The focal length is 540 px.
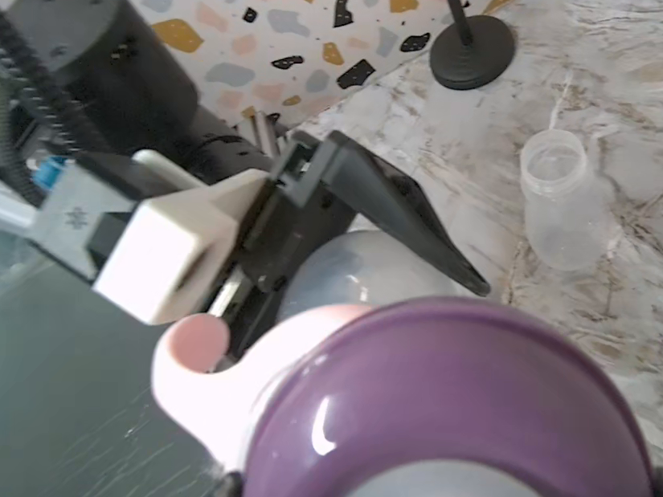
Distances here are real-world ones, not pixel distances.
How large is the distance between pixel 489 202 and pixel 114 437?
467 millimetres

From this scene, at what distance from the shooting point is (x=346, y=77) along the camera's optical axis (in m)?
0.803

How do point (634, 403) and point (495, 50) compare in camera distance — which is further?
point (495, 50)

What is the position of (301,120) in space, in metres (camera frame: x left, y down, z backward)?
(0.039, -0.185, -0.844)

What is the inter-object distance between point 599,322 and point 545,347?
437 mm

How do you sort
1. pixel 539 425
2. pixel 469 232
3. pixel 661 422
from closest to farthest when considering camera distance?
pixel 539 425 < pixel 661 422 < pixel 469 232

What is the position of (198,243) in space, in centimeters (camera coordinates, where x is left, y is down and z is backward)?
(3.7, -0.2, -17.4)

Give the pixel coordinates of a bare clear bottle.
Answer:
[558, 201]

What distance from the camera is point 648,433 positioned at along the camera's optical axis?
409 millimetres

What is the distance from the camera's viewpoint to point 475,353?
0.262 ft

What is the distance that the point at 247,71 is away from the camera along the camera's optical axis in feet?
2.513

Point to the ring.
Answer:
(442,466)

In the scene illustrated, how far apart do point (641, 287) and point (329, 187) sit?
365 millimetres

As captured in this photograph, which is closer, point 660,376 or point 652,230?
point 660,376

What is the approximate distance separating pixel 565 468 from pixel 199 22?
72.3 cm

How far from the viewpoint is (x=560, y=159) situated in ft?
1.337

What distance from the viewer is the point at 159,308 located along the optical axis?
0.177m

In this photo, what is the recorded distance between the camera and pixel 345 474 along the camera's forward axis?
0.270 ft

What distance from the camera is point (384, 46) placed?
30.61 inches
